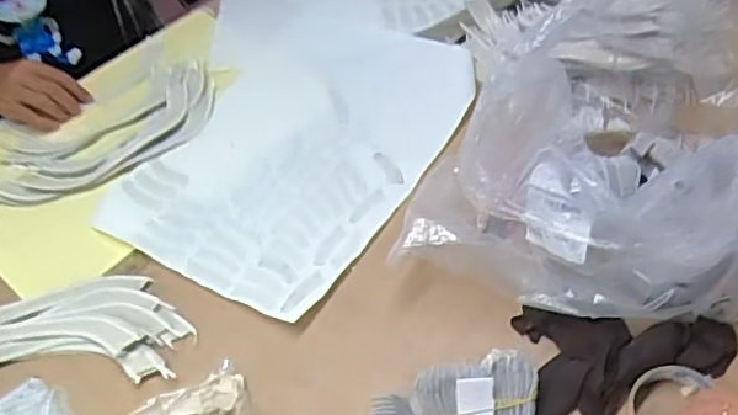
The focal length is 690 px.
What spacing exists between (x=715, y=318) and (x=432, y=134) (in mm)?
418

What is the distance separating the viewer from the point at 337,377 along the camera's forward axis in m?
0.669

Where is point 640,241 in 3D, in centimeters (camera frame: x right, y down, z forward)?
(24.4, 3.1, 59.7)

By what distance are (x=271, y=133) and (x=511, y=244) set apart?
350 mm

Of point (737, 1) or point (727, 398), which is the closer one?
point (727, 398)

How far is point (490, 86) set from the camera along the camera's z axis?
66.7 cm

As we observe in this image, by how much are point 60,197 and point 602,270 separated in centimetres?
62.6

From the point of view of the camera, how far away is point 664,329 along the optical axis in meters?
0.624

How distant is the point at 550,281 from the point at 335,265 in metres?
0.229

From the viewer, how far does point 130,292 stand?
755mm

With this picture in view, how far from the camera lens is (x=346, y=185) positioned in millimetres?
831

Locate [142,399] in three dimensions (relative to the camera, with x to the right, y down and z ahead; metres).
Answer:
(-0.213, 0.183, 0.675)

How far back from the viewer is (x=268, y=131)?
90.1 cm

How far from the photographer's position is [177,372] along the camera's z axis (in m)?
0.689

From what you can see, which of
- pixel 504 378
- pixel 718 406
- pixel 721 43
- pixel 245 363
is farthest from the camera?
pixel 721 43

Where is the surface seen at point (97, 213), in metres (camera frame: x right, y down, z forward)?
(-0.304, 0.009, 0.827)

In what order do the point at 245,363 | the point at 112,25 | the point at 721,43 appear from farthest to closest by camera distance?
1. the point at 112,25
2. the point at 721,43
3. the point at 245,363

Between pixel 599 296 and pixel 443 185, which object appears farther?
pixel 443 185

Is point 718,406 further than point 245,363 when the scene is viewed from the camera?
No

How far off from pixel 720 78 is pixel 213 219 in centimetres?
63.8

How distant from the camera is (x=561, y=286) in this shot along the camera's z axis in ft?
2.125

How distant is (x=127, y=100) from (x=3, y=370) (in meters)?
0.401

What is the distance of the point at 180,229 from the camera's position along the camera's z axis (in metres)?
0.813
